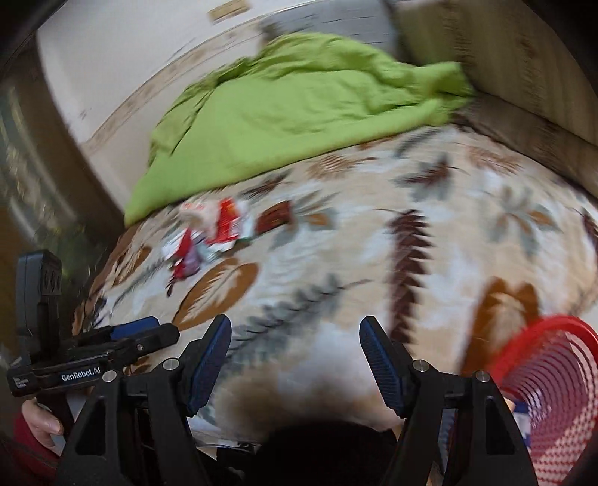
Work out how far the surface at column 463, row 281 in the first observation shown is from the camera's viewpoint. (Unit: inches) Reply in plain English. About 7.5 inches.
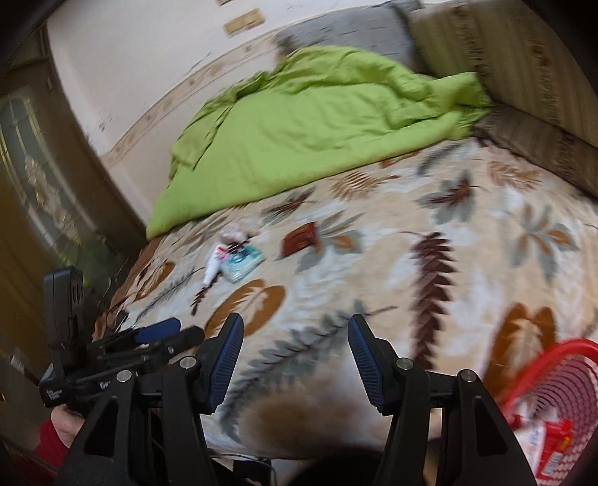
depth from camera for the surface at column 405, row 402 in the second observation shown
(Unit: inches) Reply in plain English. 2.2 inches from the camera.
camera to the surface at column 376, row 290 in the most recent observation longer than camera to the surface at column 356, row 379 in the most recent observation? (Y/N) Y
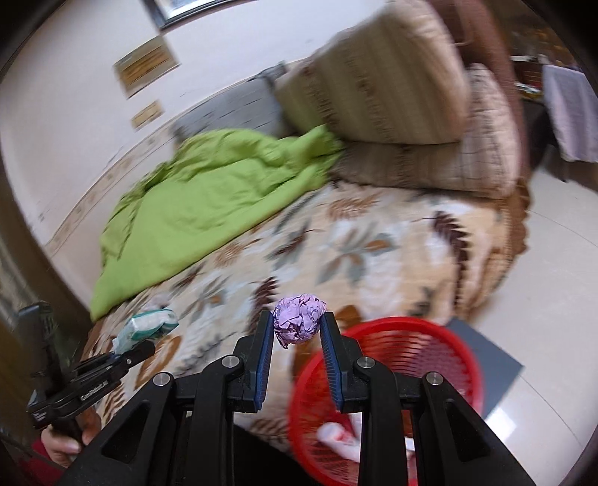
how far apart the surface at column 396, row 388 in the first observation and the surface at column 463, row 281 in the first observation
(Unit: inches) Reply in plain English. 7.3 inches or so.
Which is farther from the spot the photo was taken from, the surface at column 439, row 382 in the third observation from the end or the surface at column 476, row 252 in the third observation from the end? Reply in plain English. The surface at column 476, row 252 in the third observation from the end.
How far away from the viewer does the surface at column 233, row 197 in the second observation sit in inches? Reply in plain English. Depth: 25.9 inches.
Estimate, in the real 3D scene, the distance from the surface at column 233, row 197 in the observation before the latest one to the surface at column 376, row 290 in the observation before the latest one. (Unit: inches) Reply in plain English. ~21.0 inches
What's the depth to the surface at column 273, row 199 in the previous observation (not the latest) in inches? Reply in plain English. The camera is 24.5 inches from the surface at column 273, row 199 in the previous observation (not the latest).
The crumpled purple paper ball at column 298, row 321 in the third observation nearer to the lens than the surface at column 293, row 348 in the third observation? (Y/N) Y
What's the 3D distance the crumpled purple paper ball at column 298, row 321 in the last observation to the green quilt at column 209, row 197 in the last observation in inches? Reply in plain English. My estimate is 32.0 inches.
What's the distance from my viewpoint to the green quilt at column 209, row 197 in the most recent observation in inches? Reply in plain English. Close to 32.2 inches.
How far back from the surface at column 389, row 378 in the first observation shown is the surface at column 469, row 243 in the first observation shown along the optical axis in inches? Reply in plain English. by 5.5 inches
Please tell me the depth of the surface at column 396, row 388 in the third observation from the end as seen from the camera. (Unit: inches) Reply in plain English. The depth is 2.6 inches.
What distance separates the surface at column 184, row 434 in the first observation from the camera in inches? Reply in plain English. Estimated at 1.7 inches.
